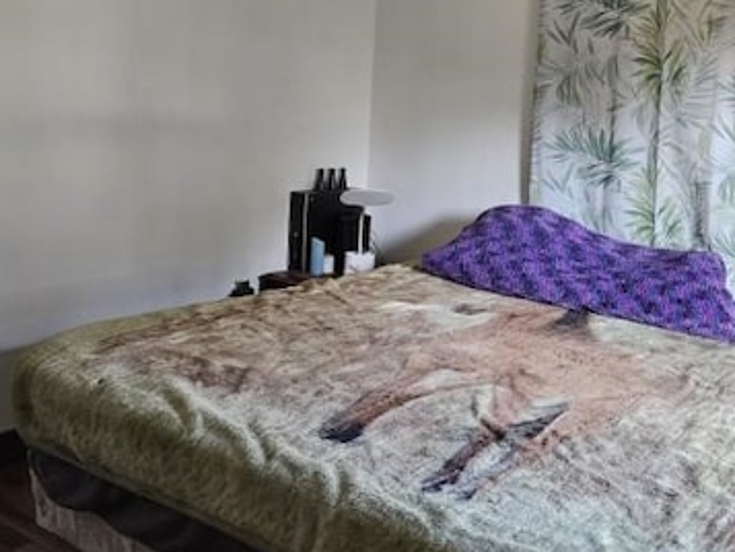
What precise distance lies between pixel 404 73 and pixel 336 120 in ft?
1.25

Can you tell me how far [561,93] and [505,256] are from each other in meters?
0.72

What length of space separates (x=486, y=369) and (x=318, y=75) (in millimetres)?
1954

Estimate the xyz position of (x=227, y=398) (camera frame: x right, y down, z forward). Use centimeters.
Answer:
(-32, 28, 208)

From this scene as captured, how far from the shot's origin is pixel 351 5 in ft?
12.9

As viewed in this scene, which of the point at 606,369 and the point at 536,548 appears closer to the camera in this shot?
the point at 536,548

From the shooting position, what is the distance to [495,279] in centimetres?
324

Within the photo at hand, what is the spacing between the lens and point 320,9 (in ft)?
12.5

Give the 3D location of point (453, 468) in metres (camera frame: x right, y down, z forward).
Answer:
(0.18, 0.39, 1.77)

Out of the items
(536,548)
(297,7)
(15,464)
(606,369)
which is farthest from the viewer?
(297,7)

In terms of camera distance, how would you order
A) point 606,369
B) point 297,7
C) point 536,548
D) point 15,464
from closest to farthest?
point 536,548 → point 606,369 → point 15,464 → point 297,7

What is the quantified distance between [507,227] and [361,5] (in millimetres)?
1338

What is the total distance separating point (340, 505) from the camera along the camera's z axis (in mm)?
1633

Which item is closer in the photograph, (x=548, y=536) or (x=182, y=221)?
(x=548, y=536)

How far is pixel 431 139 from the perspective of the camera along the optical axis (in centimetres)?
393

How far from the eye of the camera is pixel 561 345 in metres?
2.63

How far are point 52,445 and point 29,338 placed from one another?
995 mm

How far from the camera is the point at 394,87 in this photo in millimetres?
4045

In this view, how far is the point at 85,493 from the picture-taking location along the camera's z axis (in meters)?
2.11

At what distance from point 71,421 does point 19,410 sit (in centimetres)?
22

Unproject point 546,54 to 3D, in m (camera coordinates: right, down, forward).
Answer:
(0.72, -0.89, 3.46)

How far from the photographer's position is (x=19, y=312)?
9.89 feet

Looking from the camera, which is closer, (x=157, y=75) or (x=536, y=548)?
(x=536, y=548)
